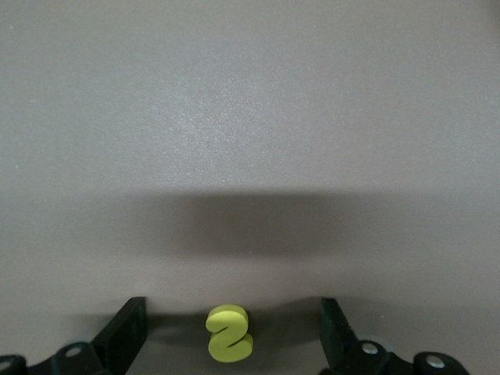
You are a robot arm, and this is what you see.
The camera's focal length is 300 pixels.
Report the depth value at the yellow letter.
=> 13.9 centimeters.
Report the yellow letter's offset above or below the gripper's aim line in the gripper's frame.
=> 0.6 centimeters down.
